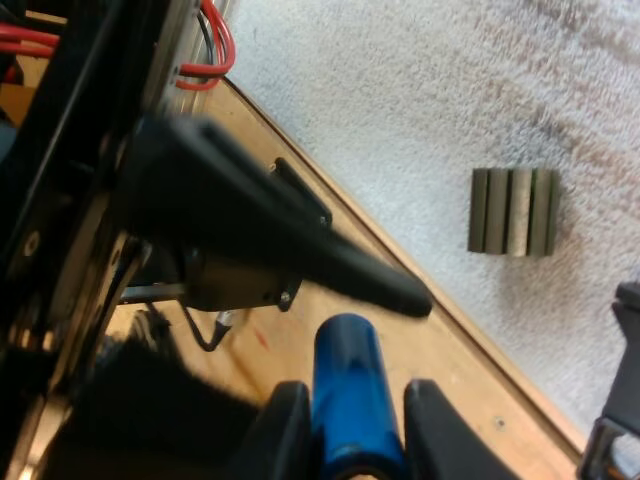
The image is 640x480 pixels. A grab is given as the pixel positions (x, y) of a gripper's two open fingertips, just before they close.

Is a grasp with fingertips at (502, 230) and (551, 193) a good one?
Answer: No

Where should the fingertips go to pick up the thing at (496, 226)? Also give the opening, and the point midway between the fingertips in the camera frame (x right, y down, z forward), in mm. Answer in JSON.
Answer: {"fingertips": [[475, 258], [585, 159]], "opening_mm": 76, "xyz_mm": [97, -18, 301]}

